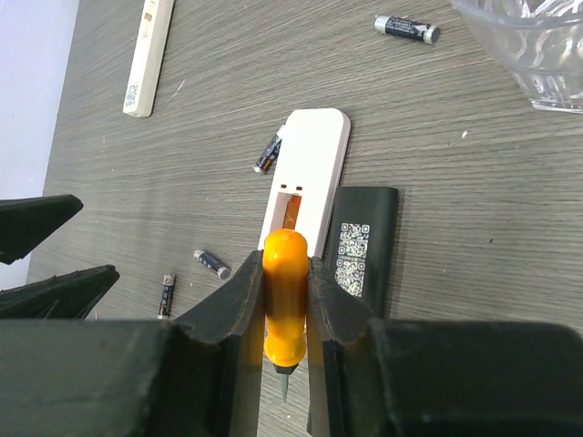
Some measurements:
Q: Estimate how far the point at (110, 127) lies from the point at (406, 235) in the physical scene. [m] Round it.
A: Approx. 0.45 metres
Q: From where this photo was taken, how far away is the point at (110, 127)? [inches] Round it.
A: Approx. 19 inches
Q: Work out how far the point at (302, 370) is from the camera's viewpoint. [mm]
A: Approx. 231 millimetres
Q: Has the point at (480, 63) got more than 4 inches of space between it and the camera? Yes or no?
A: Yes
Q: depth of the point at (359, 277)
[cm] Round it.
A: Approx. 20 centimetres
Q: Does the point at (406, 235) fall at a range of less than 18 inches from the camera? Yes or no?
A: Yes
